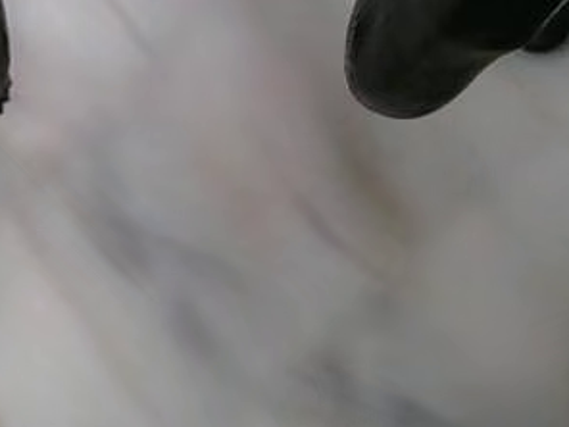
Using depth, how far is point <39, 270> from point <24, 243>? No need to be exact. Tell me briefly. 0.03 m or so.
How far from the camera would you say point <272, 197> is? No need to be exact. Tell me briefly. 0.65 m, roughly.
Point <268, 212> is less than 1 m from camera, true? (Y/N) Y
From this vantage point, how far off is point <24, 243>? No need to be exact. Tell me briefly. Depth: 0.63 m.
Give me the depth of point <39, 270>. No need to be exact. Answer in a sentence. Point <39, 270> sits about 0.63 m away.
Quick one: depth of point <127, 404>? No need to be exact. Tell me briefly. Roughly 0.67 m from the viewpoint.
